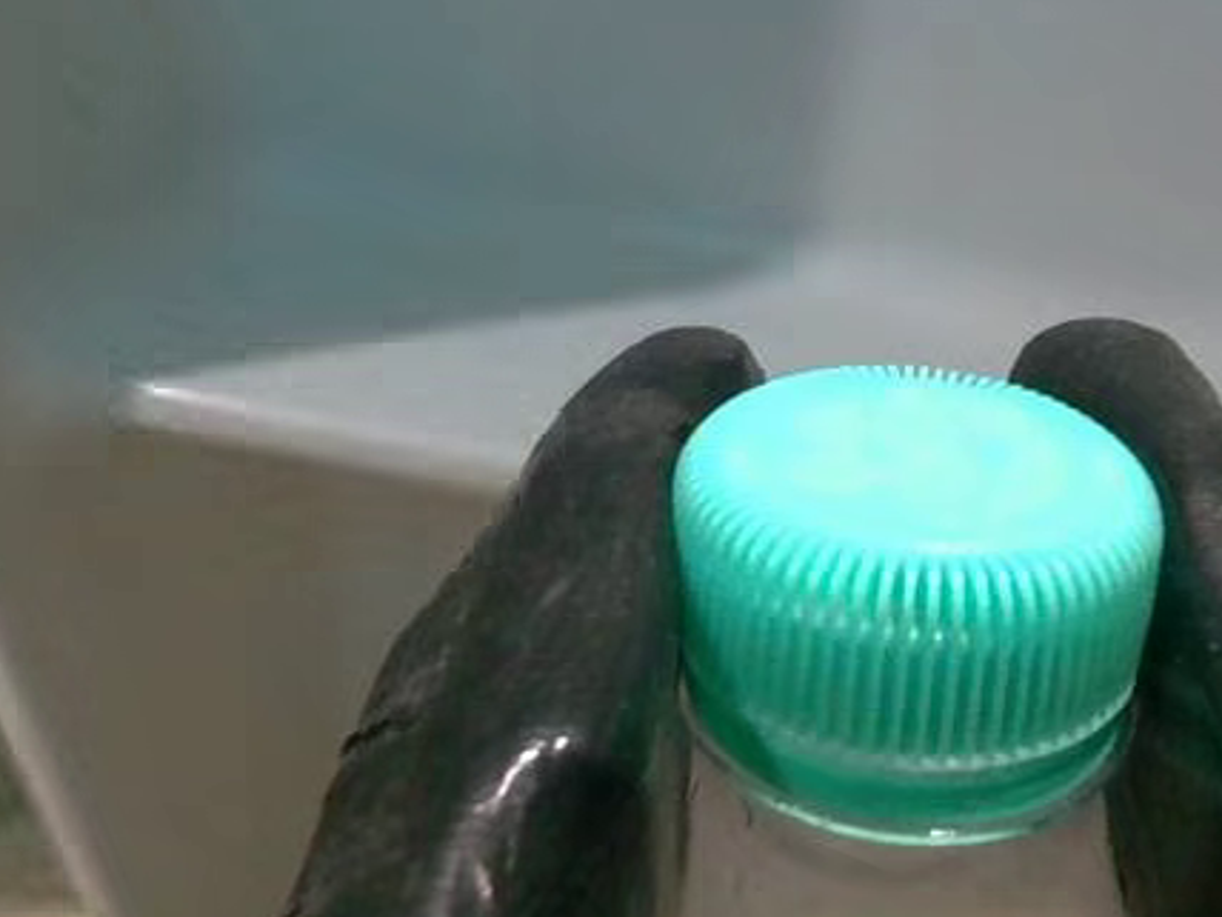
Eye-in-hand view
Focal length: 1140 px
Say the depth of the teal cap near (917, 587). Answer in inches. ~2.4 in.
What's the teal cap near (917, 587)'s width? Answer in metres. ~0.028 m.
